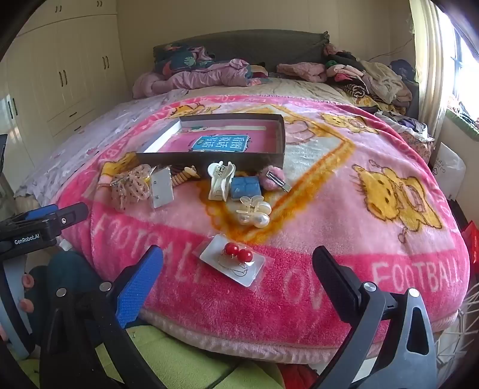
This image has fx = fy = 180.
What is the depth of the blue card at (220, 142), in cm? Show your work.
Actual size: about 12.5 cm
Edges: (194, 142), (247, 143)
Size in the image = sqrt((247 - 194)^2 + (143 - 142)^2) = 53 px
Distance from the camera = focal length * actual size / size in the image = 180 * 12.5 / 53 = 42.5 cm
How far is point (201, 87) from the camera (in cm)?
130.0
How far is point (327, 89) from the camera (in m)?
1.076
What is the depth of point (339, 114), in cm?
59.8
